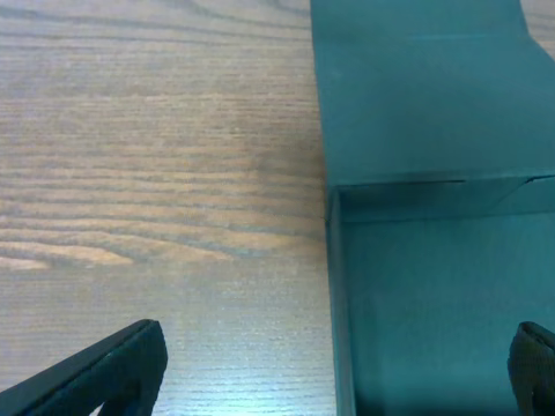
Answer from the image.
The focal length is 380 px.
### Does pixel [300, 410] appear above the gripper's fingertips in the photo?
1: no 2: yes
1: no

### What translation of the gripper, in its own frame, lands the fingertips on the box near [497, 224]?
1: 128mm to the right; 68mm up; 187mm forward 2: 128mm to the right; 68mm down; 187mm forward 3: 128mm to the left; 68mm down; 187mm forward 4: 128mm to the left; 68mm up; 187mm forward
2: 128mm to the right; 68mm down; 187mm forward

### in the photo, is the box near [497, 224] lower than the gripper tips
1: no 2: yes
1: no

